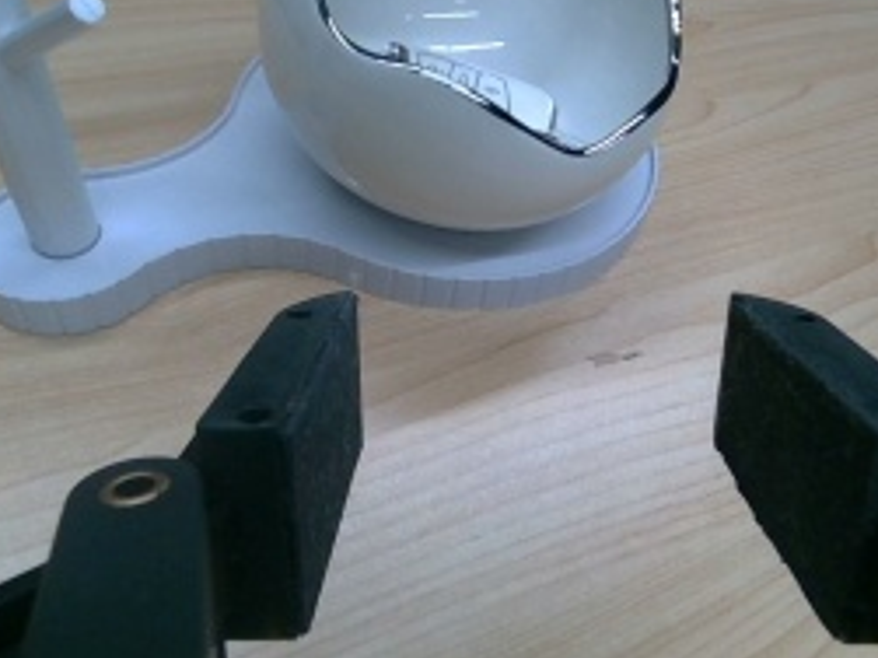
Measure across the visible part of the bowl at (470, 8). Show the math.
Actual size ≈ 13.0 cm
Edge pixels: (264, 59), (676, 59)
Size in the image = 676 - 264 = 412 px
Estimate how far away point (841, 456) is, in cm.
7.6
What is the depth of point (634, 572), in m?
0.211
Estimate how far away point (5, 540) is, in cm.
19.0
